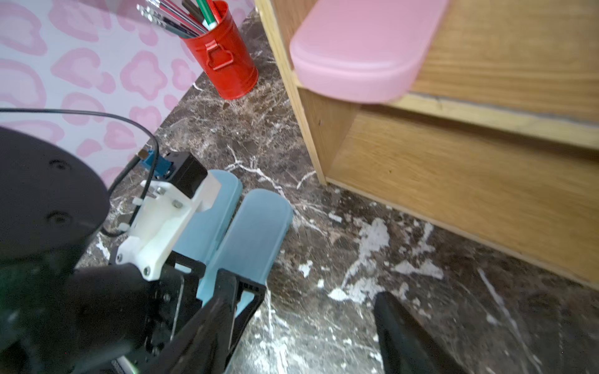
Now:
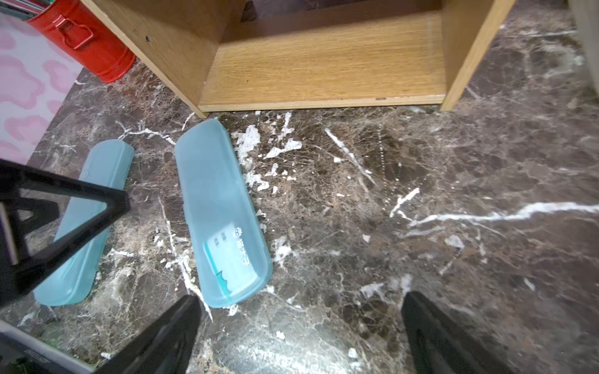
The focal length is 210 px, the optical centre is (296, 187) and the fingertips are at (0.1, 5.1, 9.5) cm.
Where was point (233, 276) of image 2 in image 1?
out of view
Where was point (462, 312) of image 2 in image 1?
out of view
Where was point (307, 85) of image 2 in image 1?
[470, 211]
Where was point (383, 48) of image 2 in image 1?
[591, 206]
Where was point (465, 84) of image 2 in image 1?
out of view
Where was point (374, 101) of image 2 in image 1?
[567, 275]
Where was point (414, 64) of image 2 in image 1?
out of view
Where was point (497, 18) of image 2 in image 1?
out of view
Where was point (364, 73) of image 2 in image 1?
[558, 231]
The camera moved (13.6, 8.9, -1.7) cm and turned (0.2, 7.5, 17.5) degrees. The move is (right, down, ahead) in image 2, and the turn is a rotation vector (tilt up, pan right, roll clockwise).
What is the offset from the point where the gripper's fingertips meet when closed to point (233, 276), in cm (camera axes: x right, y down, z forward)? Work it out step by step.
Same point in image 1: out of view, so can't triangulate
Estimated depth ≈ 20.4 cm
Right of the camera ≈ -6.1 cm
Down from the camera ≈ 8.1 cm
Offset = (right, down, depth) − fingertips = (-6.1, 8.1, 20.4) − (0.1, 5.1, 9.5) = (-6.2, 3.0, 10.9) cm
Between the fingers? no
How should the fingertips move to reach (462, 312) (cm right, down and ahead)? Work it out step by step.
Same point in image 1: out of view, so can't triangulate
Estimated depth ≈ 16.6 cm
Right of the camera ≈ 13.1 cm
Down from the camera ≈ 9.2 cm
Offset = (right, down, depth) − fingertips = (13.1, 9.2, 16.6) − (0.1, 5.1, 9.5) = (13.0, 4.1, 7.1) cm
Between the fingers? no
